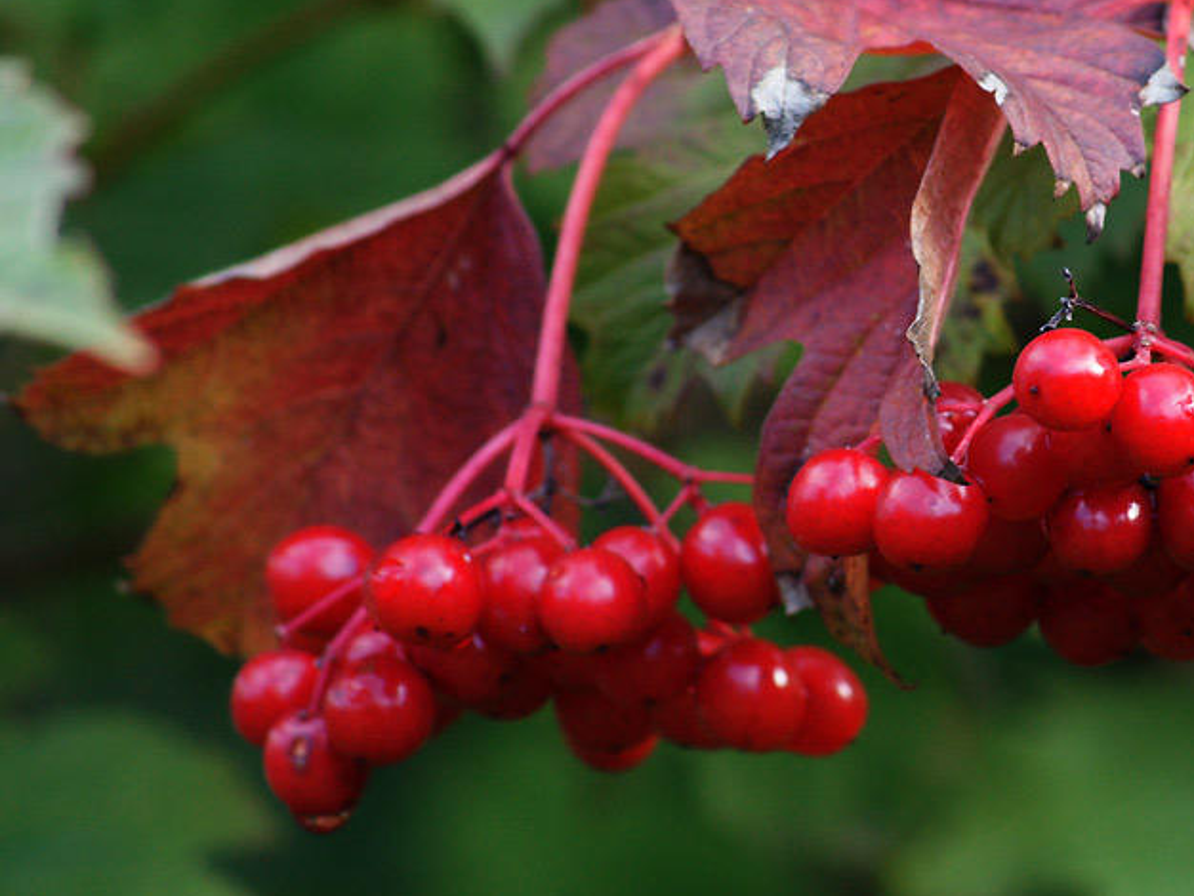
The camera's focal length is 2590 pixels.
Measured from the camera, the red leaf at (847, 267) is 23.6 cm away.
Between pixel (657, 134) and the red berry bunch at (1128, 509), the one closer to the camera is the red berry bunch at (1128, 509).
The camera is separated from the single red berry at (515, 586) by 22.9 cm.
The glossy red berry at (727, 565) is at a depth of 23.2 cm.
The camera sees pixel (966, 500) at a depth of 21.2 cm.
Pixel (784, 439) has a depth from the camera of 23.0 cm.
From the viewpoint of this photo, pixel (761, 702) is 23.7 cm away.
